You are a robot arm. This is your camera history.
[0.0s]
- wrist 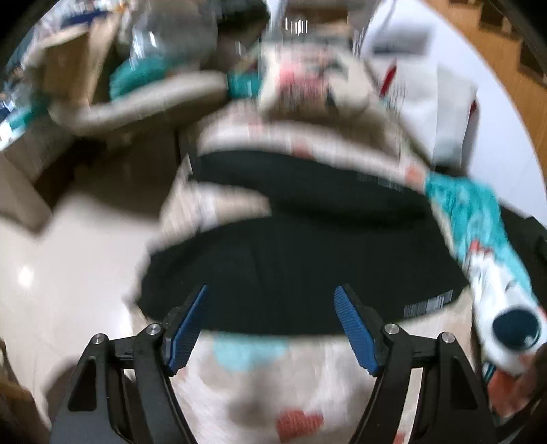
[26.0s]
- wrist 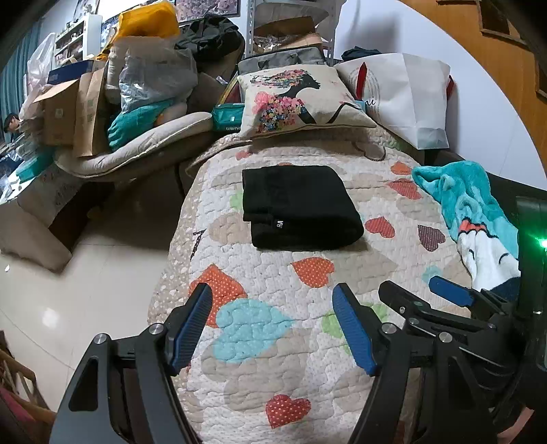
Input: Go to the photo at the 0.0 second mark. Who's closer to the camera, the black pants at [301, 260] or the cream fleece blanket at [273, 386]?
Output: In the comparison between the black pants at [301, 260] and the cream fleece blanket at [273, 386], the closer to the camera is the cream fleece blanket.
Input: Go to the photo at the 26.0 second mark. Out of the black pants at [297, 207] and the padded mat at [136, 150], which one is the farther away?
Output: Of the black pants at [297, 207] and the padded mat at [136, 150], the one sitting further away is the padded mat.
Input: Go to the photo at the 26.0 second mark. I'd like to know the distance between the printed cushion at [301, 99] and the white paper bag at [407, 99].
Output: The real-world distance between the printed cushion at [301, 99] and the white paper bag at [407, 99] is approximately 35.2 centimetres.
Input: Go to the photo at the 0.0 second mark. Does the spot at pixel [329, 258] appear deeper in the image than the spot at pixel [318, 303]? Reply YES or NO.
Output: YES
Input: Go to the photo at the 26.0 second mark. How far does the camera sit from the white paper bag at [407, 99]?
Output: The white paper bag at [407, 99] lies at roughly 46.6 centimetres from the camera.
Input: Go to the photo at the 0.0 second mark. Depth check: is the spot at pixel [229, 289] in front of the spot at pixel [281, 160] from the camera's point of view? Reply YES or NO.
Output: YES
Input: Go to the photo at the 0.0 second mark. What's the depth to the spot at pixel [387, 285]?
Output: The image puts the spot at pixel [387, 285] at a depth of 25.6 centimetres.
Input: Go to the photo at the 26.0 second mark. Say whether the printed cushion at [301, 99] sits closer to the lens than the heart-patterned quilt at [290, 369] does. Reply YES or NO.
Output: NO
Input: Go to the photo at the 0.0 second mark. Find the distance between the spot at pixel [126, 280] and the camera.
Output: From where the picture was taken, the spot at pixel [126, 280] is about 52.0 centimetres away.
